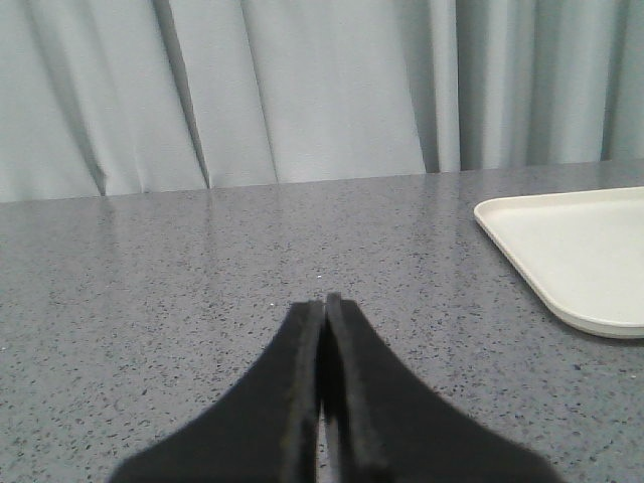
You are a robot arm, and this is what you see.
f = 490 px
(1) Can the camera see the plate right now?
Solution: Yes.
